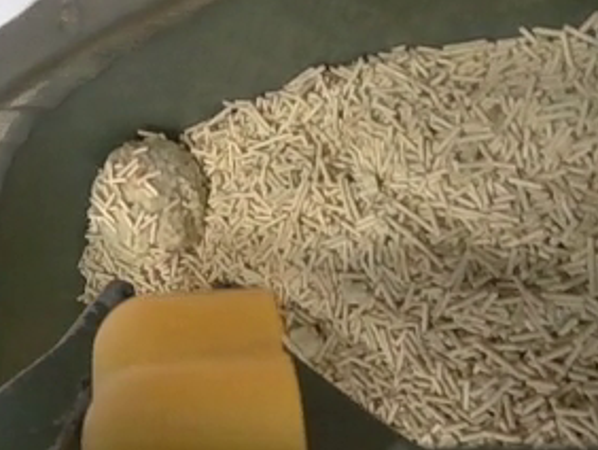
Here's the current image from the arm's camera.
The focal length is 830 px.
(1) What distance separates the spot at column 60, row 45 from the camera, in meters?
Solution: About 0.147 meters
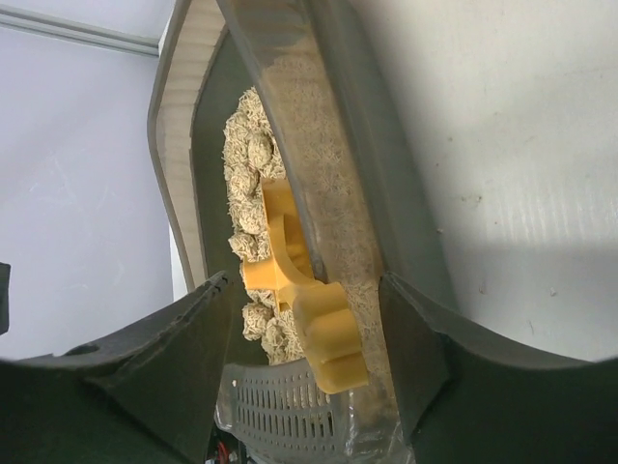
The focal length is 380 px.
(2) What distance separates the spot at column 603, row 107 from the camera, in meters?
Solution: About 0.154 meters
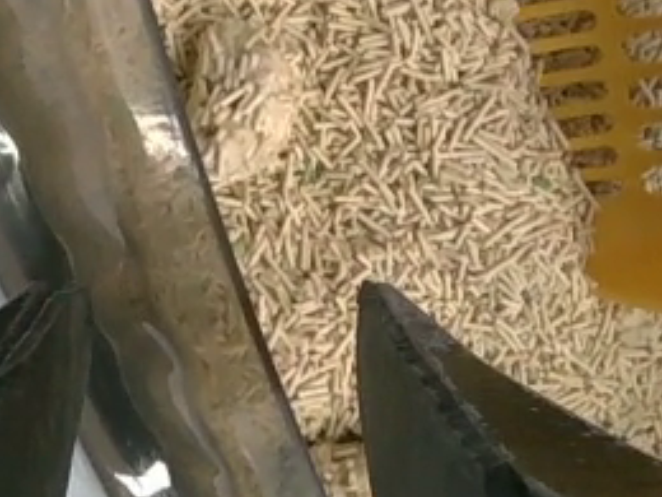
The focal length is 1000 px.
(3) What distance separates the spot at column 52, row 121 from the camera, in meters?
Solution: About 0.140 meters
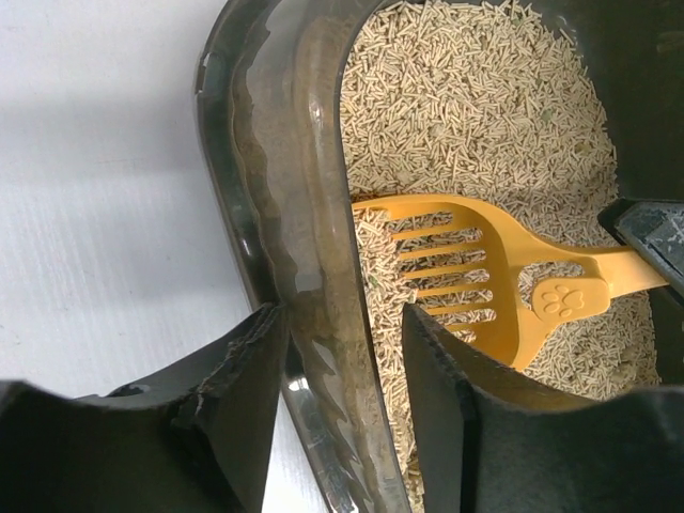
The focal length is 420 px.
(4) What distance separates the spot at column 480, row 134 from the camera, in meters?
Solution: About 0.226 meters
